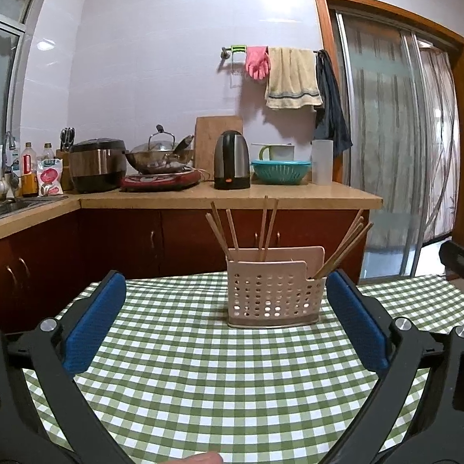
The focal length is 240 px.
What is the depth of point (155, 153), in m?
0.962
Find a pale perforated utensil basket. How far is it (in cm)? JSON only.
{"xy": [272, 293], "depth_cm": 40.9}
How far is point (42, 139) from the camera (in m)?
1.155
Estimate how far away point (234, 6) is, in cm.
115.3
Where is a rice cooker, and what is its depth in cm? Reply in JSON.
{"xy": [96, 160], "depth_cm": 95.1}
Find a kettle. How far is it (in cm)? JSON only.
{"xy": [230, 152], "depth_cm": 91.4}
